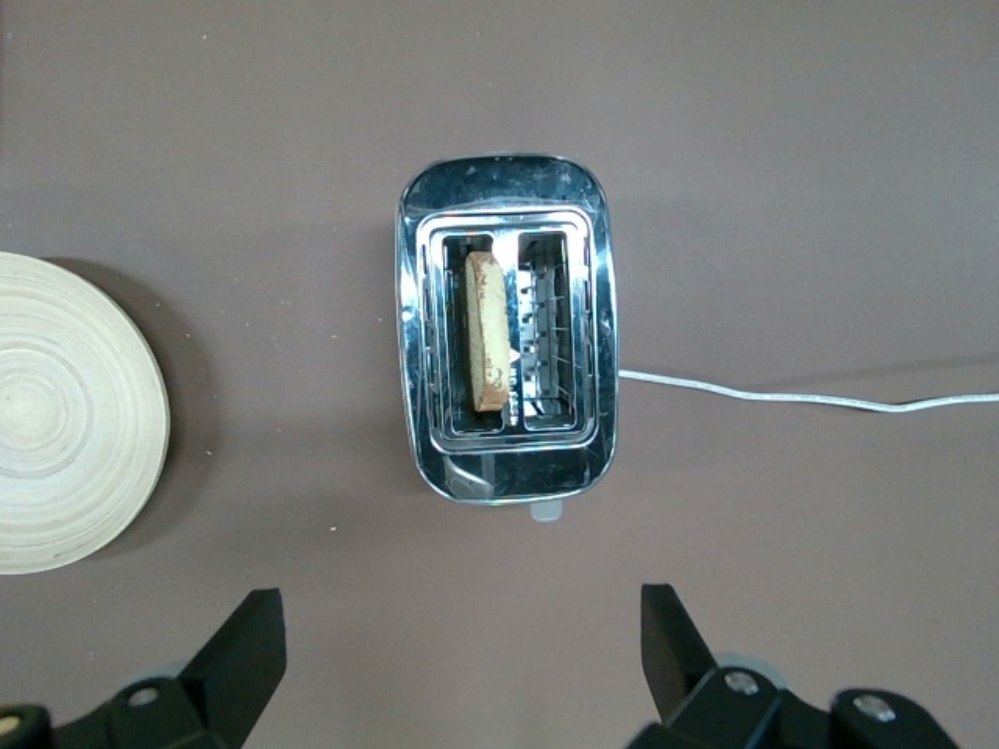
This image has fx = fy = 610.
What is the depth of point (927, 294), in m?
0.618
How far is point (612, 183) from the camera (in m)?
0.595
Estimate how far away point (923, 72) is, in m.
0.596
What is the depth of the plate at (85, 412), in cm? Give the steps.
Real span ≈ 26.6 cm
Edge pixels: (84, 281), (84, 556)
Span in pixels = 556 - 281 = 275 px
Distance = focal length × real span / span in pixels = 610 × 26.6 / 275 = 59.0 cm
